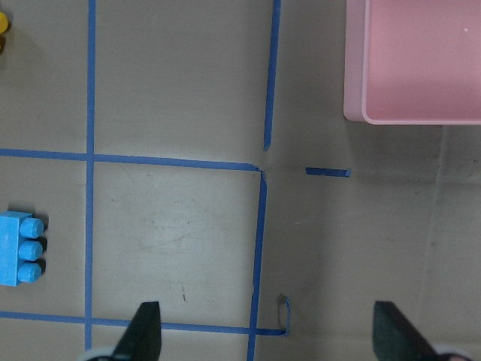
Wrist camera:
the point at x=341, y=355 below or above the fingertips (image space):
below
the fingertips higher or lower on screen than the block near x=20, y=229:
lower
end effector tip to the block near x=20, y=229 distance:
0.43 meters
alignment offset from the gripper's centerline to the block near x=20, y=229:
left by 0.31 meters; down by 0.04 meters
